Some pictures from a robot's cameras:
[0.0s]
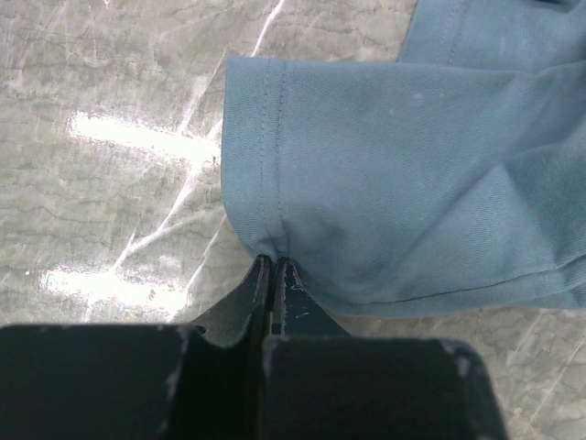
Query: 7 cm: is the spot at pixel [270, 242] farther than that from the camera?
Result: Yes.
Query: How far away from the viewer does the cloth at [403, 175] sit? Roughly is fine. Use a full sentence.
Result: From the lens, the cloth at [403, 175] is about 15 cm away.
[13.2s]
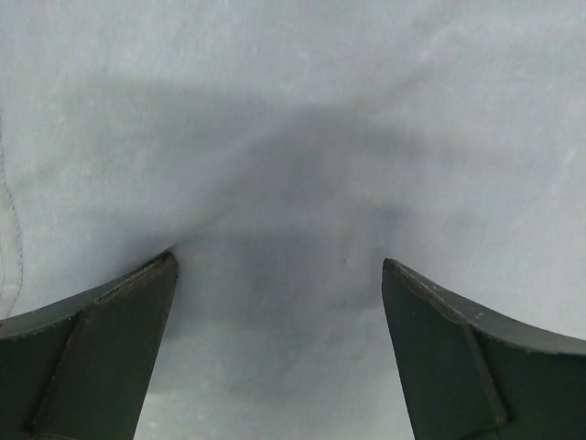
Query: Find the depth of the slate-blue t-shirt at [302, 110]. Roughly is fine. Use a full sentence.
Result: From where the picture was taken, the slate-blue t-shirt at [302, 110] is about 15 cm away.
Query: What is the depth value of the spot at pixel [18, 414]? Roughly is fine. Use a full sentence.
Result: From the viewpoint of this photo, the spot at pixel [18, 414] is 7 cm away.
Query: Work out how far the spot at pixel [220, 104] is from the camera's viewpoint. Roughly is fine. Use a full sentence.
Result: Measured from the camera, the spot at pixel [220, 104] is 15 cm away.
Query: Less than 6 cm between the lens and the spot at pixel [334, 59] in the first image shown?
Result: No.
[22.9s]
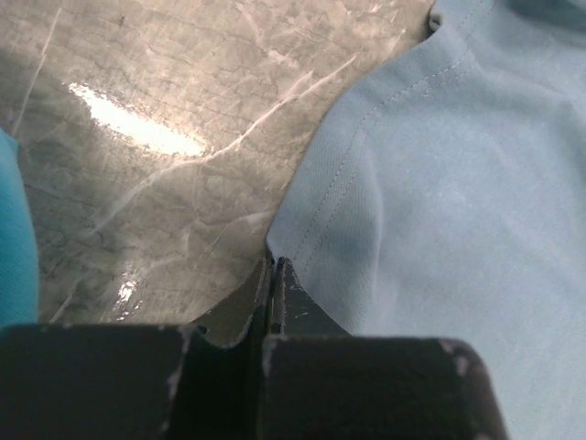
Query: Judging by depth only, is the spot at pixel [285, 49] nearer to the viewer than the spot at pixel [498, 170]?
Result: Yes.
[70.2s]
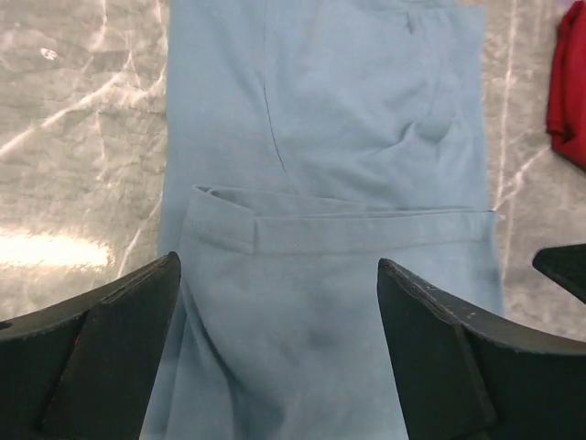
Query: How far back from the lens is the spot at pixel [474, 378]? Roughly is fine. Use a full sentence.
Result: The spot at pixel [474, 378] lies at roughly 7 cm from the camera.
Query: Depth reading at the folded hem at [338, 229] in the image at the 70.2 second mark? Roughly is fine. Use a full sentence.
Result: Looking through the camera, the folded hem at [338, 229] in the image at the 70.2 second mark is about 26 cm away.
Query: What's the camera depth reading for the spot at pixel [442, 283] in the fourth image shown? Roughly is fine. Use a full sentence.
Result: The z-distance from the camera to the spot at pixel [442, 283] in the fourth image shown is 29 cm.
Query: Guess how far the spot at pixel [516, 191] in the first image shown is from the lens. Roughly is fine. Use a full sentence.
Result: The camera is separated from the spot at pixel [516, 191] in the first image shown by 15 cm.
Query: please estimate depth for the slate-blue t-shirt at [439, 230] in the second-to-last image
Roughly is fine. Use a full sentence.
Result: Along the camera's viewing axis, the slate-blue t-shirt at [439, 230] in the second-to-last image is 18 cm out.
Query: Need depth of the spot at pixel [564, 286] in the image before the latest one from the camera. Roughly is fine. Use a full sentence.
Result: From where the picture was taken, the spot at pixel [564, 286] in the image before the latest one is about 21 cm away.
